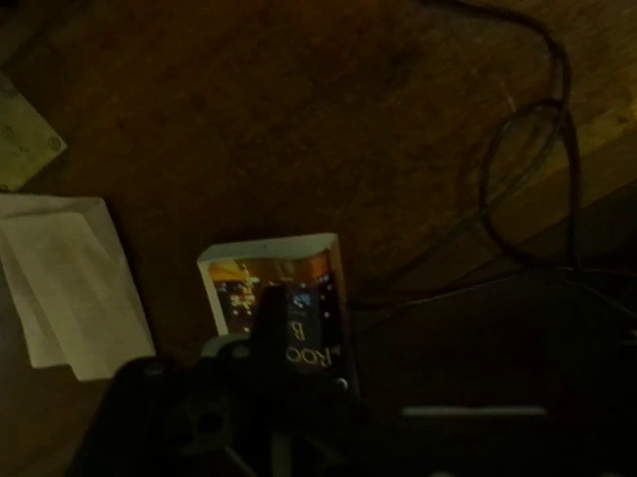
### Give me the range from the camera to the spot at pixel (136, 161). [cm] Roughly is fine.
Approximately 38 cm.

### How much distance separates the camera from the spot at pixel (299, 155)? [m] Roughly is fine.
Its depth is about 0.37 m.

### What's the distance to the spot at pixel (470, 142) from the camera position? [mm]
352 mm or so.

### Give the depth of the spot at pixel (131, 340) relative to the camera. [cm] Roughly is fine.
I'd say 45 cm.

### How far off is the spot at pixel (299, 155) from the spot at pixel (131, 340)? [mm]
It's about 236 mm.

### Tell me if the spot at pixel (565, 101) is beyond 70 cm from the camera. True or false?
False.

